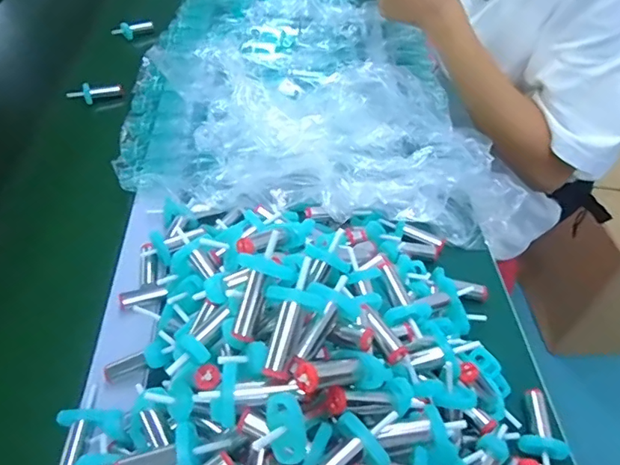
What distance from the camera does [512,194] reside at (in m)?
0.499

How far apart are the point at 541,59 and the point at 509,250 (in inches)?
12.10

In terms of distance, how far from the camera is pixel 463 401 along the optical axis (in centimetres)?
31.5

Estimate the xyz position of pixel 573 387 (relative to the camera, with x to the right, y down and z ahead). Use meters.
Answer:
(0.655, 0.386, 1.264)

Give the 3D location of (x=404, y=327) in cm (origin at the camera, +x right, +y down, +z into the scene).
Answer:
(5.9, 5.9, 31.6)

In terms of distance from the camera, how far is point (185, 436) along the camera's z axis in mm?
271

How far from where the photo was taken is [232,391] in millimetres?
257

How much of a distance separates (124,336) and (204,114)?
0.276 metres

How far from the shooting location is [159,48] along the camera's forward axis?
679 millimetres

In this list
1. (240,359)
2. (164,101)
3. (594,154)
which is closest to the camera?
(240,359)

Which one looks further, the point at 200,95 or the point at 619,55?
the point at 200,95

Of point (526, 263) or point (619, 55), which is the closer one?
point (619, 55)

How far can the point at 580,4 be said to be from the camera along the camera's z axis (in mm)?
502

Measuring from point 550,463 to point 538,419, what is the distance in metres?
0.029

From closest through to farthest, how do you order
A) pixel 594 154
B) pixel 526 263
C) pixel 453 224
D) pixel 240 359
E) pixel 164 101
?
pixel 240 359 < pixel 453 224 < pixel 594 154 < pixel 164 101 < pixel 526 263

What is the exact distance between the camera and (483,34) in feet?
2.023

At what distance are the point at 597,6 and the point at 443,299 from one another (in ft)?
1.118

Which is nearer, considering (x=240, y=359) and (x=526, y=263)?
(x=240, y=359)

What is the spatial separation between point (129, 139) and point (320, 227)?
243 millimetres

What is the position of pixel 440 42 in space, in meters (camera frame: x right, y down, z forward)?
(0.145, -0.212, 0.568)

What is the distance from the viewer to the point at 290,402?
241 mm

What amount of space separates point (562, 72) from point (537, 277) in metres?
0.857

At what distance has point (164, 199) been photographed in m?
0.474
